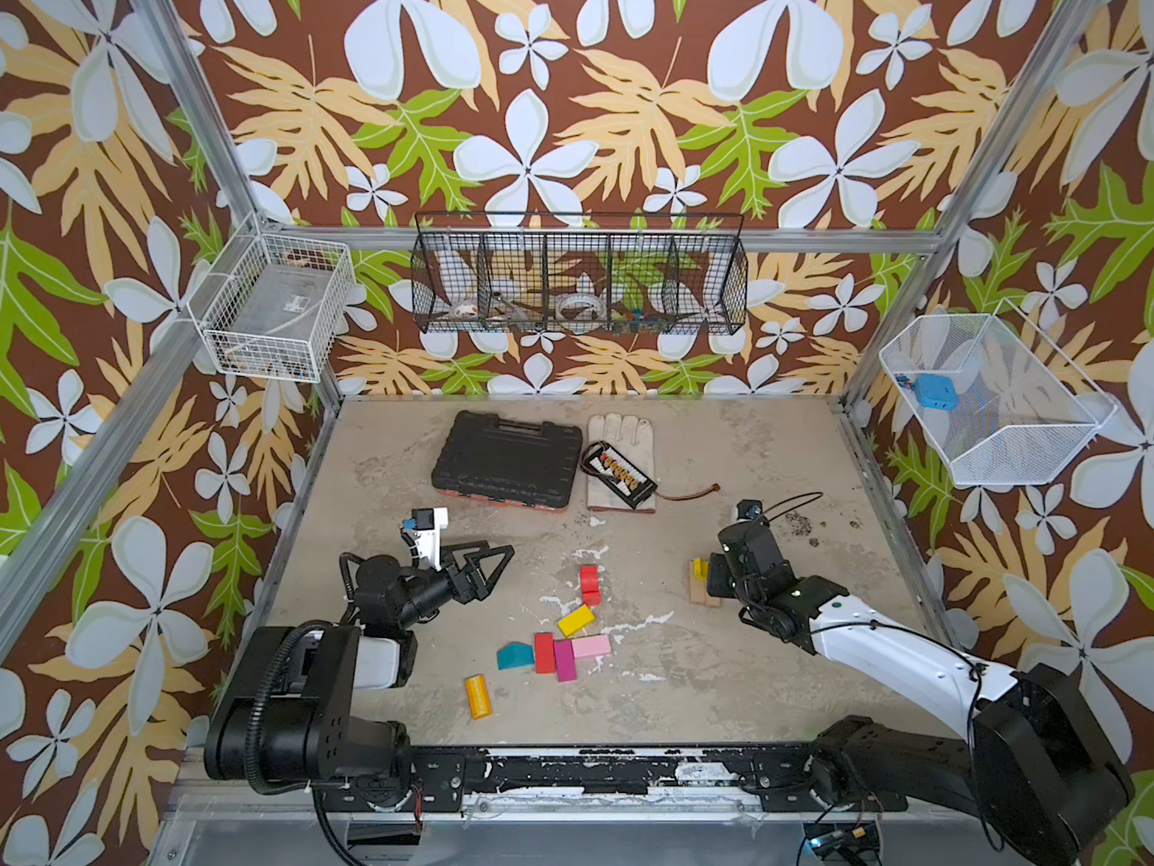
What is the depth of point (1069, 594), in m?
0.713
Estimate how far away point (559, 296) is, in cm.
101.7
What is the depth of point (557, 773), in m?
0.766
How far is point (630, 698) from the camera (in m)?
0.829
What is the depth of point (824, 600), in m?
0.608
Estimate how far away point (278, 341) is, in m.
0.769
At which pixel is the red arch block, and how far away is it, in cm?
(591, 580), 94.2 cm
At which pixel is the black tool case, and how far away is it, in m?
(483, 458), 1.057 m
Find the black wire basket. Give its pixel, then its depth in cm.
(641, 273), 98.5 cm
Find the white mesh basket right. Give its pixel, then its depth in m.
(1002, 406), 0.829 m
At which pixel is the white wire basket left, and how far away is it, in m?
(268, 316), 0.858 m
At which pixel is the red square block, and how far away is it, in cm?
(544, 654), 86.3 cm
